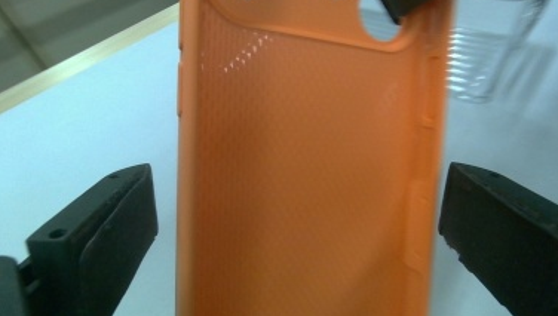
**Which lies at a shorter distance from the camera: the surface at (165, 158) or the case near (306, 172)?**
the case near (306, 172)

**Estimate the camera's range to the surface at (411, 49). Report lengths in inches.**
~3.7 in

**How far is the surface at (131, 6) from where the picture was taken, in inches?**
~55.7 in

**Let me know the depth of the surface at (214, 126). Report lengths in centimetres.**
~8.6 cm

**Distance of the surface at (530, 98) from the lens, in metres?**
~0.229 m

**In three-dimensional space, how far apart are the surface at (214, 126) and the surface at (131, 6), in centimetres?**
~162.3 cm

